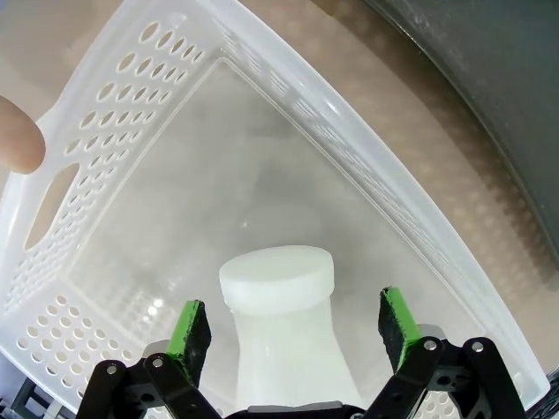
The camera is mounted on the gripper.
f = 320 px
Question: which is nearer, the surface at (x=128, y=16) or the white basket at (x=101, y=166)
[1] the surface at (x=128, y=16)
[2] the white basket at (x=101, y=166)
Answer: [1] the surface at (x=128, y=16)

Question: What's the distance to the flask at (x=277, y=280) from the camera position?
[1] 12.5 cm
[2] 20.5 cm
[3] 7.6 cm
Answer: [1] 12.5 cm

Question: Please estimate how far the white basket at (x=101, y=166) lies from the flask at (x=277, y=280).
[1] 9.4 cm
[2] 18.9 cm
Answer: [1] 9.4 cm

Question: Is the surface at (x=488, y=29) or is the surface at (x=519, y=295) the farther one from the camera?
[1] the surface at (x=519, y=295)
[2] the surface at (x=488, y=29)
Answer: [1] the surface at (x=519, y=295)

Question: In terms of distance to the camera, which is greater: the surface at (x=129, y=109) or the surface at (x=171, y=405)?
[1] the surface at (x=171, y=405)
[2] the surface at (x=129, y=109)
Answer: [2] the surface at (x=129, y=109)

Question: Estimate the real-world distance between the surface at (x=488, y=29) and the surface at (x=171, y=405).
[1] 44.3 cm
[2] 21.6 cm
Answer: [2] 21.6 cm

